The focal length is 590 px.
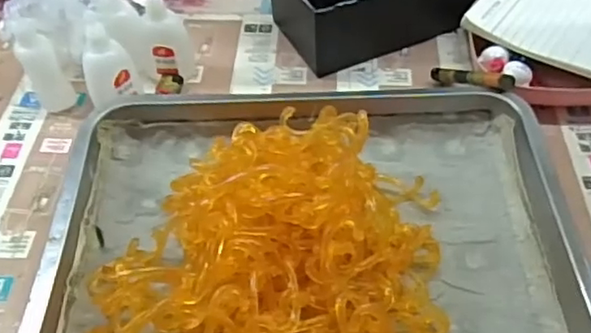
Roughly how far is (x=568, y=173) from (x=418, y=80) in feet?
0.506

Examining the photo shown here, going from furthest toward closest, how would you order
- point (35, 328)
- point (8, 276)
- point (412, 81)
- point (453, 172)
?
point (412, 81) → point (453, 172) → point (8, 276) → point (35, 328)

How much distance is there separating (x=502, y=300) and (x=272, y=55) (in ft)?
1.009

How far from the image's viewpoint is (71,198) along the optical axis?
40.6 centimetres

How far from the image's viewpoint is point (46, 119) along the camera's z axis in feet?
1.682

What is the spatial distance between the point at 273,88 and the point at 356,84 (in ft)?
0.244

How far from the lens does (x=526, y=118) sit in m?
0.443

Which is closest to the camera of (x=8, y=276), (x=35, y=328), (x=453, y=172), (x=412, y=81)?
(x=35, y=328)

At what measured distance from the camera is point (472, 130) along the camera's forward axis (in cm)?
47.6

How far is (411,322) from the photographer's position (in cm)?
36.8

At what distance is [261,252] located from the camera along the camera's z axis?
36.6 centimetres

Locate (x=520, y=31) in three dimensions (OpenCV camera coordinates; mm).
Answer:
(195, -116, 510)

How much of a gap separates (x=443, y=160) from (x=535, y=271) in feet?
0.378

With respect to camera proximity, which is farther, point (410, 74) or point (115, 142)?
point (410, 74)

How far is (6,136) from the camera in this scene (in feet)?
1.639

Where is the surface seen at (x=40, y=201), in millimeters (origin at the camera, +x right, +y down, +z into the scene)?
(-191, 27, 453)

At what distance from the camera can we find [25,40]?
0.482 meters

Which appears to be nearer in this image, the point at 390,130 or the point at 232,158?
the point at 232,158

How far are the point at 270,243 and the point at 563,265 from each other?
0.188m

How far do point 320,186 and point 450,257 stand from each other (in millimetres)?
133

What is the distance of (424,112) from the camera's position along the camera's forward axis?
47.1cm

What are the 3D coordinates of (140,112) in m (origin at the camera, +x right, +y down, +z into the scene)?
(-0.119, -0.041, 0.469)

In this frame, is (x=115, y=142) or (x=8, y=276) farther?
(x=115, y=142)
